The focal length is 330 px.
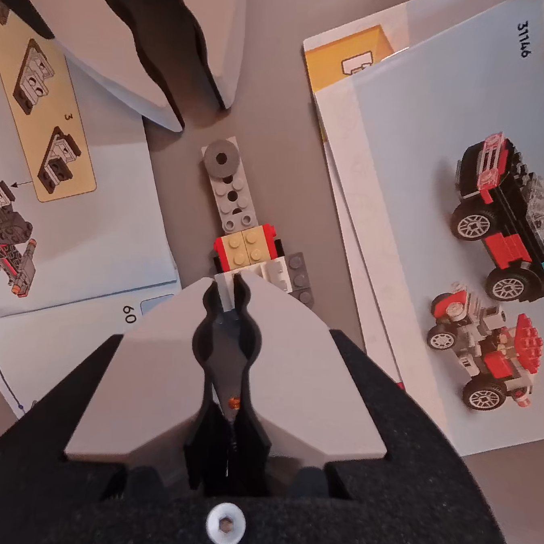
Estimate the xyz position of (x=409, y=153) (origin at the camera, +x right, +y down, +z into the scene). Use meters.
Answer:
(0.058, -0.050, 0.157)

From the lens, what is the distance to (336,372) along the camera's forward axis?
0.274 ft

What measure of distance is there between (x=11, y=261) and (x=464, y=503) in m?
0.212

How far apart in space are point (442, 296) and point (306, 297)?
0.224ft

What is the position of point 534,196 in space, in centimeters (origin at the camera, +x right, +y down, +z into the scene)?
(11.1, -3.1, 16.1)

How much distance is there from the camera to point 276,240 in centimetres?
16.4

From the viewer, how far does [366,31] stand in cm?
14.9

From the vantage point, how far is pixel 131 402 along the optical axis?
0.068 metres

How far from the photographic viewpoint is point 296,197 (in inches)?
6.36

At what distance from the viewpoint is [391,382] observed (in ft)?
0.272

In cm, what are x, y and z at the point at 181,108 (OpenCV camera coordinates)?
(-4.4, -7.4, 15.3)

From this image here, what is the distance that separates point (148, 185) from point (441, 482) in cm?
15.4

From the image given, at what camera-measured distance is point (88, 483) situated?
52 mm

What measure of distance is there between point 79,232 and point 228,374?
11.1 cm

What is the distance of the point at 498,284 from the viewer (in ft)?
0.550

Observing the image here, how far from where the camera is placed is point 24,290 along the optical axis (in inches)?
6.53

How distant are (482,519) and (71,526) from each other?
6.7 cm

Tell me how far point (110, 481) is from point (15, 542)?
0.050 ft
